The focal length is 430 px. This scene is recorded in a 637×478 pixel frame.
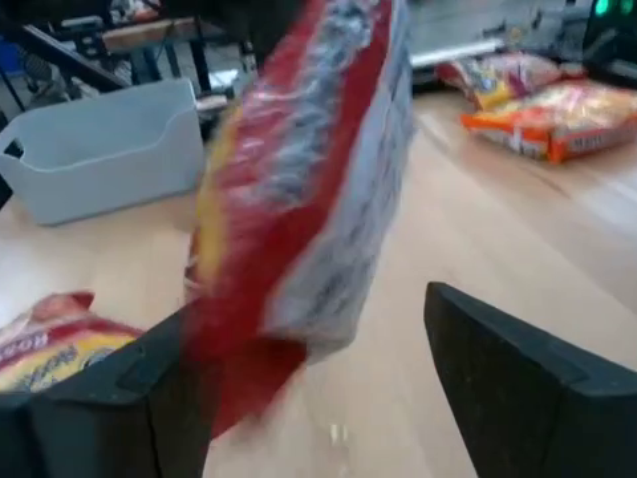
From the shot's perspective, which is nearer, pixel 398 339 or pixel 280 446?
pixel 280 446

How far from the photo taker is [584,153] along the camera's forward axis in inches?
15.33

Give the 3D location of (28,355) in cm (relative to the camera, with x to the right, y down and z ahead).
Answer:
(-15.5, 6.2, 21.8)

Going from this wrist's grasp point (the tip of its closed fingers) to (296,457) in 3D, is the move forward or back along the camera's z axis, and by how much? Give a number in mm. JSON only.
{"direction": "forward", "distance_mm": 87}

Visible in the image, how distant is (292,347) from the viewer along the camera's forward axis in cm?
9.0

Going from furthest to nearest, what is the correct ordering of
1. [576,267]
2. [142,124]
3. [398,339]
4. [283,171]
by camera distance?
[142,124] → [576,267] → [398,339] → [283,171]

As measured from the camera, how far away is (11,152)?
40.8cm

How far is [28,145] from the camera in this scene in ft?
1.448

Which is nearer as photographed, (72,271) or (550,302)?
(550,302)

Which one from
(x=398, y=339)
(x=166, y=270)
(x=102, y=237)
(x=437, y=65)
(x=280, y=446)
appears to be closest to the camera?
(x=280, y=446)

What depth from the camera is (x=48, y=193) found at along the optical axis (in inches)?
14.92

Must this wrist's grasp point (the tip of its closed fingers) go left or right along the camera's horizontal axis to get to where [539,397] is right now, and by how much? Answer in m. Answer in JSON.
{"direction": "right", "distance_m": 0.032}

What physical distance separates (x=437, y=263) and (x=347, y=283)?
0.717 ft

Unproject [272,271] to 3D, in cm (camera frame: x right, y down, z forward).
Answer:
(-0.8, 0.6, 7.4)

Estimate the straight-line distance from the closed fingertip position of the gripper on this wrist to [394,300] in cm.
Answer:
17.0

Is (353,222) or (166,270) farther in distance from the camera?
(166,270)

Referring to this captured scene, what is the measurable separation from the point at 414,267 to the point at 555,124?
194 mm

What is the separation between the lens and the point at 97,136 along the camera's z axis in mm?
479

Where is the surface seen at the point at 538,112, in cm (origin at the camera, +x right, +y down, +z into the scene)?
(19.4, -11.3, 39.7)

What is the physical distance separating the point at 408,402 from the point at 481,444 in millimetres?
136

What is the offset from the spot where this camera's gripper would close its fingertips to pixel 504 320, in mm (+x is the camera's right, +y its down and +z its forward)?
(34, -3, -22)

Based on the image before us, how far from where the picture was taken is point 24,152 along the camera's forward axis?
435 millimetres

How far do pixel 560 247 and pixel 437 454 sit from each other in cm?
17.2

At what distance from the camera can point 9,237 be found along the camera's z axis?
0.394 m

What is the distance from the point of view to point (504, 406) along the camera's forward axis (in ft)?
0.253

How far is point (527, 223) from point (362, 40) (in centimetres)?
27.5

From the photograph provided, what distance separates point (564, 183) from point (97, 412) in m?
0.385
